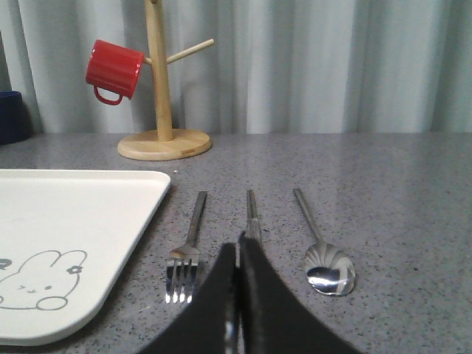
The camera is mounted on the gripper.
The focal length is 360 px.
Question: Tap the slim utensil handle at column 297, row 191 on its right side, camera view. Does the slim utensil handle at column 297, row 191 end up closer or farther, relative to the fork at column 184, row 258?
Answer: closer

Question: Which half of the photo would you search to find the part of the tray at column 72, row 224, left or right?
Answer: left

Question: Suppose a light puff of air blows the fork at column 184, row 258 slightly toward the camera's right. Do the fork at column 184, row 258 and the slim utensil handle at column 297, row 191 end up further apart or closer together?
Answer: closer together

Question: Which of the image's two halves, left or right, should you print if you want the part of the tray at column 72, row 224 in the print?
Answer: left

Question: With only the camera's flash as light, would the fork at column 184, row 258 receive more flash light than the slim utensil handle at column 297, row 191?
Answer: yes

